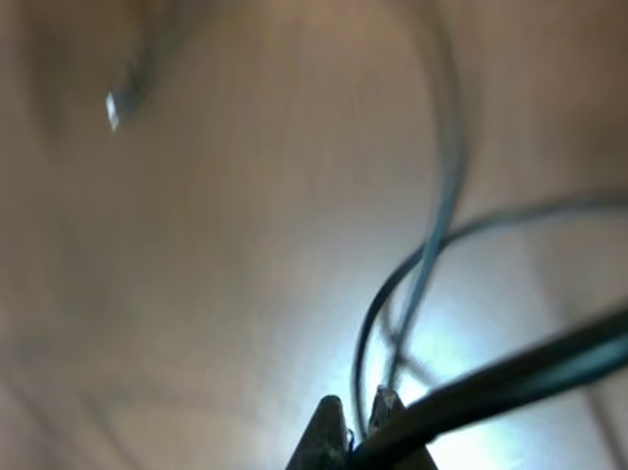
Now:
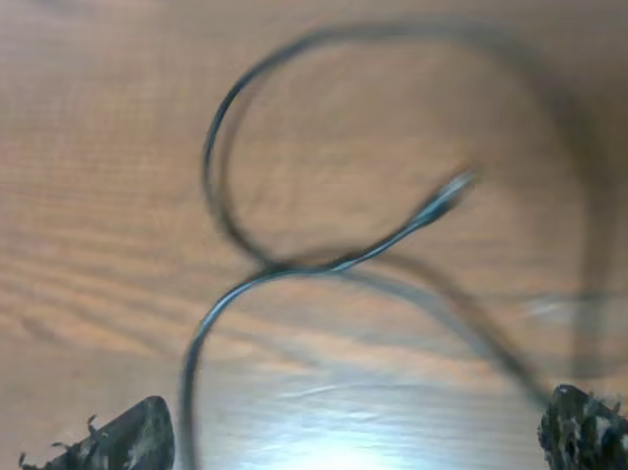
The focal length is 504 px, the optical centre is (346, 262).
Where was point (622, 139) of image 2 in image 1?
out of view
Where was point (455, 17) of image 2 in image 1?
out of view
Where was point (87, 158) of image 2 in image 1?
out of view
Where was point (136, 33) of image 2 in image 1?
out of view
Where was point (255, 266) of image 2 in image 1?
out of view
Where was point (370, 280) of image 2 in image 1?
out of view
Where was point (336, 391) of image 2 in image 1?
out of view
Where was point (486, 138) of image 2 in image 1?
out of view
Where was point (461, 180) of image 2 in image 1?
out of view
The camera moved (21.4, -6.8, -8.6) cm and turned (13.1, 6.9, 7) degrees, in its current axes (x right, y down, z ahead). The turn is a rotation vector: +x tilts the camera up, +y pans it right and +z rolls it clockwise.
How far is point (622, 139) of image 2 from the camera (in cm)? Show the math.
In image 1: out of view, so can't triangulate
Depth by eye: about 24.2 cm
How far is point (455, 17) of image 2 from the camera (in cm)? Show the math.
In image 1: out of view, so can't triangulate
Depth by eye: about 26.8 cm
